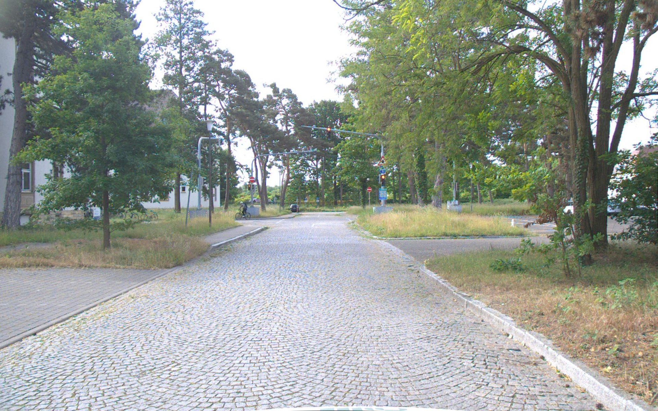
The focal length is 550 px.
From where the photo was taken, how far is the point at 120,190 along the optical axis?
15.8 meters

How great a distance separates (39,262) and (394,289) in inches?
381

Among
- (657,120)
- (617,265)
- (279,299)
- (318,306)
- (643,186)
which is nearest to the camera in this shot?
(318,306)

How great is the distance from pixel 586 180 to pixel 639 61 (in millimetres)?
3198

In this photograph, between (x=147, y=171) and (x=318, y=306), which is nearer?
(x=318, y=306)

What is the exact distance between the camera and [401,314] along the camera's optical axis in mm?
7724

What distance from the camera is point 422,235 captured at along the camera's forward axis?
79.1 ft

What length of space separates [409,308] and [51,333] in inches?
194

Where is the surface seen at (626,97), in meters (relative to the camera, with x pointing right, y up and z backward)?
(6.60, 2.26, -12.53)

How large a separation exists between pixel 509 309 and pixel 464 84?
318 inches

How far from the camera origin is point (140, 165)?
52.2 ft

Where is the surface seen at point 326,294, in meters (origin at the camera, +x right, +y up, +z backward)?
(-0.13, -1.47, -9.23)

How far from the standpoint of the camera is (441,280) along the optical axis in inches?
426

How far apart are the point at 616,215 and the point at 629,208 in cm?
88

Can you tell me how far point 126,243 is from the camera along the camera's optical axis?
18067mm

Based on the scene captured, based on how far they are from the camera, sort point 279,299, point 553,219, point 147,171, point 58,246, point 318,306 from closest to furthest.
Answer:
1. point 318,306
2. point 279,299
3. point 553,219
4. point 147,171
5. point 58,246

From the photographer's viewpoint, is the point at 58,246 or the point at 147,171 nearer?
the point at 147,171

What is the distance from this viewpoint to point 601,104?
39.8ft

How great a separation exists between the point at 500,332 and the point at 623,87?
8.98 meters

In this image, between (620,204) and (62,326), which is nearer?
(62,326)

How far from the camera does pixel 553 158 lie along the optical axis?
9.08m

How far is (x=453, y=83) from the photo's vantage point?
471 inches

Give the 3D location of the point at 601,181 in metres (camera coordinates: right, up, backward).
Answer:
(5.82, 0.44, -12.05)
